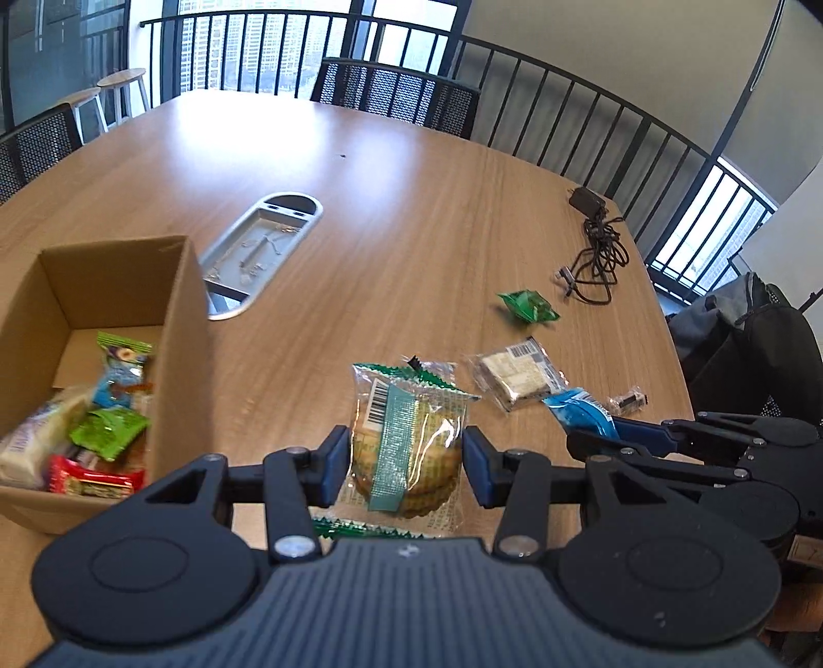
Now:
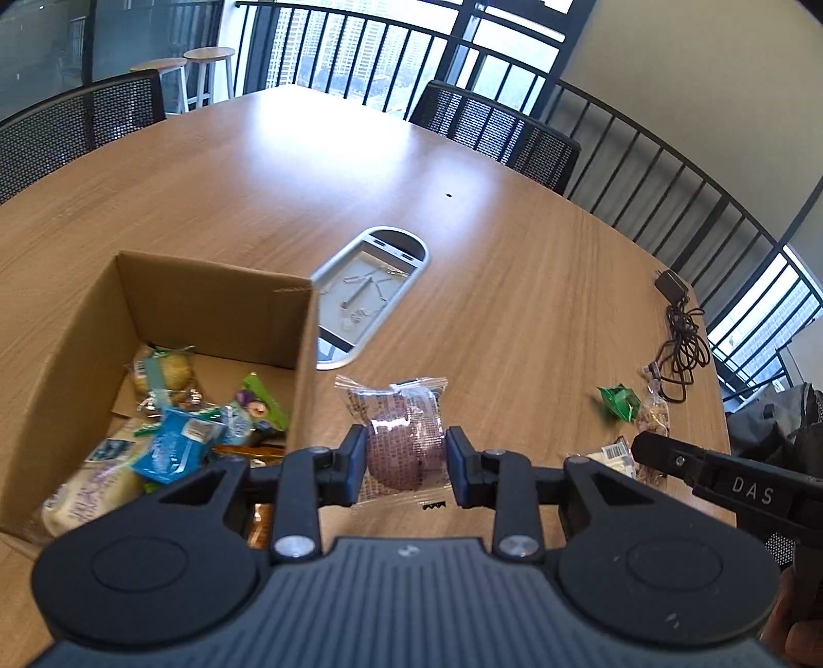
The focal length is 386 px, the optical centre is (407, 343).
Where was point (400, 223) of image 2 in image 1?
[294, 188]
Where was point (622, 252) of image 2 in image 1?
[530, 178]
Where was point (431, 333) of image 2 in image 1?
[323, 272]
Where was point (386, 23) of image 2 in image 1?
[285, 14]
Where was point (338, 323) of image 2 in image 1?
[237, 281]
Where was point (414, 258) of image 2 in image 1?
[306, 213]
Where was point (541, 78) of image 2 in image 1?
[443, 37]
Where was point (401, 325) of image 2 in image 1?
[294, 270]
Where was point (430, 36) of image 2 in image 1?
[328, 18]
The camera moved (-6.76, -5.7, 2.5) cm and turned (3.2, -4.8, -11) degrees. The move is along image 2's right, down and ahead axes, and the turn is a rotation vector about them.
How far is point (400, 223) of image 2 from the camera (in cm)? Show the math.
Same point in image 1: (294, 188)
Lens distortion: too large to triangulate
Depth ≈ 50.5 cm
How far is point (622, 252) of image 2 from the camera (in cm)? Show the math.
Same point in image 1: (530, 178)
Lens distortion: too large to triangulate
Depth ≈ 69.9 cm
